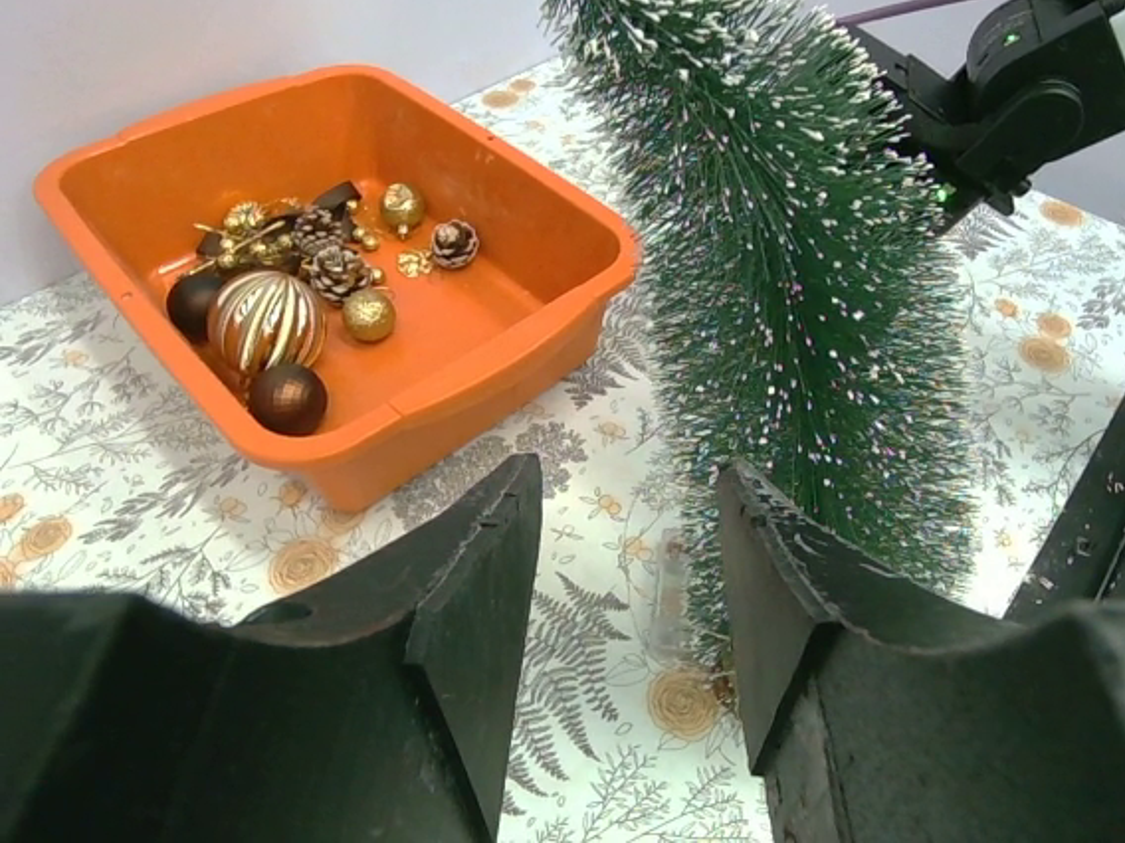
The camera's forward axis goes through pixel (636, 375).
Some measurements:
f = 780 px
Hey, could you tell me where the tree sits relative to the gripper camera? Give me x, y, z in m, with the axes defined as x right, y down, z forward. [0.043, -0.022, 0.198]
Using the camera axes x right, y down, z forward, what are the x, y, z coordinates of the small pinecone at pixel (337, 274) in m? [-0.225, -0.076, 0.580]
Please provide the camera-relative position of the striped gold ball as an (x, y, z) triple in m, using the convention x right, y down, z forward. [-0.244, -0.034, 0.506]
